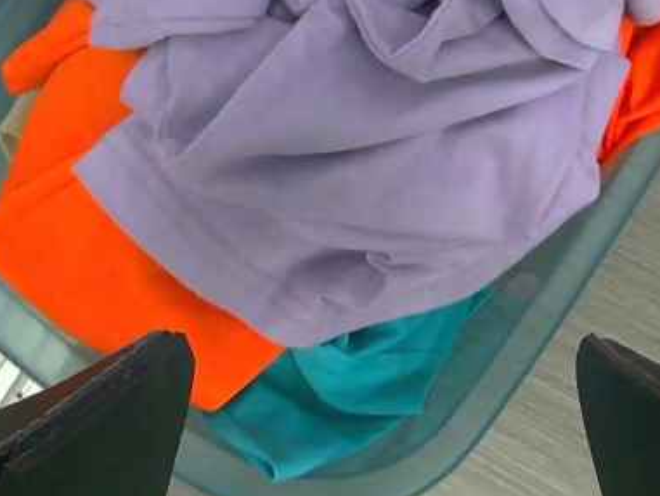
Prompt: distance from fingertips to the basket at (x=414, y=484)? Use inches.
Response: 4.4 in.

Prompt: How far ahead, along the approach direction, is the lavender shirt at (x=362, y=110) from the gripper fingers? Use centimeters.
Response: 7.2 cm.

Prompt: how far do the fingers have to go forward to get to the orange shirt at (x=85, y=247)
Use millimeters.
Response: 67 mm.

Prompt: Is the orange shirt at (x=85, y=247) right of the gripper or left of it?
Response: Left.

